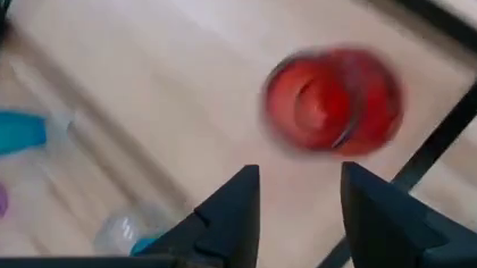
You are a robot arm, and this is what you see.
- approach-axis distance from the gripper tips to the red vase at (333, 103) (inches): 2.2
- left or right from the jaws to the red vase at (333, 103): right
